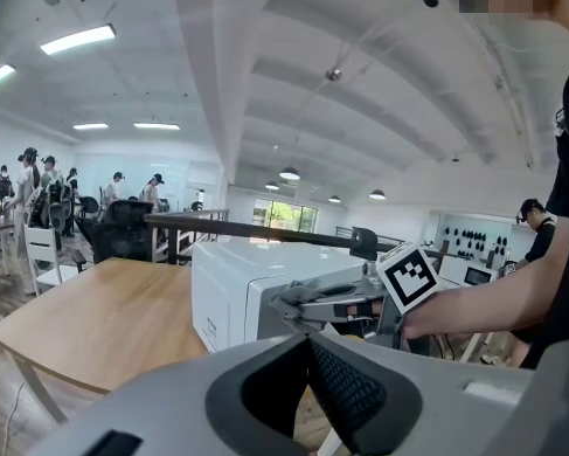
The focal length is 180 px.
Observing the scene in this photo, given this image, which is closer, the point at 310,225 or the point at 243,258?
the point at 243,258

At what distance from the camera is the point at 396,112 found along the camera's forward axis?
2777 millimetres

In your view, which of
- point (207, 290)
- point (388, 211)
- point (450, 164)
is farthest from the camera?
point (388, 211)

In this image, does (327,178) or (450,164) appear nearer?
(450,164)

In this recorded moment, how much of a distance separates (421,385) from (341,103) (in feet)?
13.16

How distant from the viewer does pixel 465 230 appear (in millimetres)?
3714

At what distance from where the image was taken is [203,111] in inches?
71.17

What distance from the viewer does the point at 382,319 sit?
183 mm

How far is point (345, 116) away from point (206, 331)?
4.22 m

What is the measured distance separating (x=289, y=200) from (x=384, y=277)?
559.9 cm

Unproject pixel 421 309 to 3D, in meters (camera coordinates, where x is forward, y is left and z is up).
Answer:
(0.177, -0.178, -0.106)

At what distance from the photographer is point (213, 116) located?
1.93m

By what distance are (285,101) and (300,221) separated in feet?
11.21

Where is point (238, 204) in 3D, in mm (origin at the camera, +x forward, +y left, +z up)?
(5805, 1496, 790)

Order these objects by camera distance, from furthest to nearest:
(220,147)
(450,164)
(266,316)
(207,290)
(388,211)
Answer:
(388,211)
(450,164)
(220,147)
(207,290)
(266,316)

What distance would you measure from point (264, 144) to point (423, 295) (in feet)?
18.08

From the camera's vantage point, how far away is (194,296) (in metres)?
0.42

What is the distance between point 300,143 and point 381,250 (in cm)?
423.9

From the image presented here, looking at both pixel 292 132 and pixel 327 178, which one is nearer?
pixel 292 132

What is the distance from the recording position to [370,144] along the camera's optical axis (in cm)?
410.4

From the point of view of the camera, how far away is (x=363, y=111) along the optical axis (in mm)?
3061

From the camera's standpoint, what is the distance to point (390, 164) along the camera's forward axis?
4747 mm

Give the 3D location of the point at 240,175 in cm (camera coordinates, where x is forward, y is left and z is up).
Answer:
(593.9, 151.6, 176.5)
